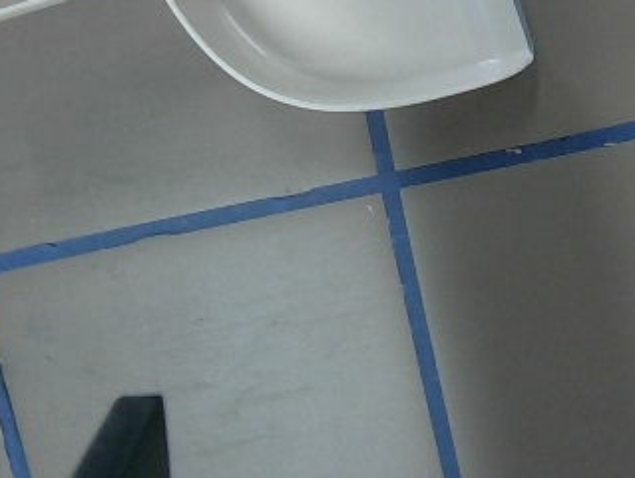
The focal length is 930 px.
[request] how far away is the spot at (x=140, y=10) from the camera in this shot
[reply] 498 millimetres
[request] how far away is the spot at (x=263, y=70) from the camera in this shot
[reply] 477 millimetres
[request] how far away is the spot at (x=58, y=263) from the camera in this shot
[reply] 526 millimetres
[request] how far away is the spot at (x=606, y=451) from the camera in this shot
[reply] 520 millimetres
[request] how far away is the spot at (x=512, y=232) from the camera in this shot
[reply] 503 millimetres
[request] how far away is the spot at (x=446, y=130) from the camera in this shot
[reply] 496 millimetres
